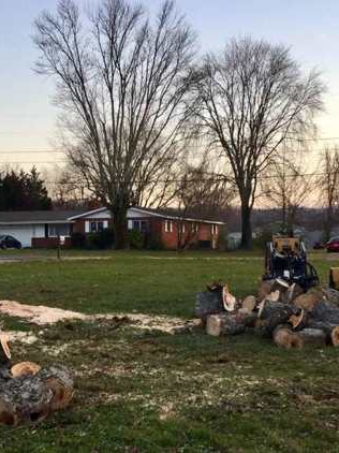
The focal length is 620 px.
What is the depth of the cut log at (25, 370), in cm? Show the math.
Edges: (10, 370), (40, 367)
Physical size ~ 32.5 cm
Size in the image = sqrt((40 - 10)**2 + (370 - 367)**2) = 30 px
Distance from the camera = focal length * physical size / size in the image = 620 * 32.5 / 30 = 671.7 cm
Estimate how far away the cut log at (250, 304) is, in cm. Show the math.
Edges: (249, 295), (249, 311)
Physical size ~ 28.2 cm
Size in the image = 311 - 295 = 16 px
Distance from the camera = focal length * physical size / size in the image = 620 * 28.2 / 16 = 1092.8 cm
